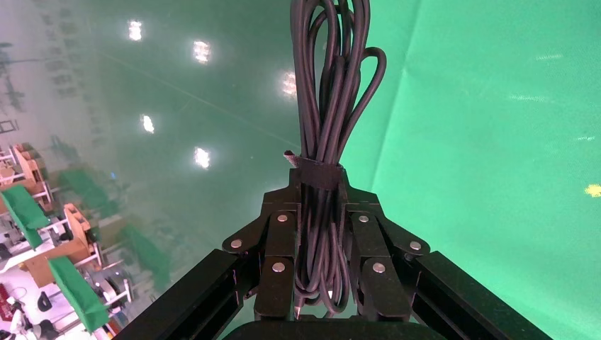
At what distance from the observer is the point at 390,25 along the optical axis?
1.224 ft

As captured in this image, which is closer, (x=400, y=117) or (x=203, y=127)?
(x=400, y=117)

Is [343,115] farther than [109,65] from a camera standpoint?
No

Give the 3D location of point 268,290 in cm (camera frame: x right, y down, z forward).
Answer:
(-0.9, 3.3, 8.7)

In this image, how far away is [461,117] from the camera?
1.194 ft

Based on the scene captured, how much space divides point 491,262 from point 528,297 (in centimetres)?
5.9

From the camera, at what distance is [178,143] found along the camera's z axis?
747 mm

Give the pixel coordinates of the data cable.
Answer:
(329, 85)

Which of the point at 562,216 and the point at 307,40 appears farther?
the point at 562,216

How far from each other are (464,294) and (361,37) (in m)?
0.108

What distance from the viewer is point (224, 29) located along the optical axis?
0.523 m

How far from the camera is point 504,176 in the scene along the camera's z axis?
36.0cm

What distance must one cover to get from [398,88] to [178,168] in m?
0.605

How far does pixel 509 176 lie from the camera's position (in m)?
0.356

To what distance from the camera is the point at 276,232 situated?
11.4 cm

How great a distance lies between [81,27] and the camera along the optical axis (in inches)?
32.65

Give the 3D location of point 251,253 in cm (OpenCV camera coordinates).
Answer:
(-1.8, 2.8, 10.8)

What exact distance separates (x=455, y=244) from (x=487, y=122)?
6.73 inches
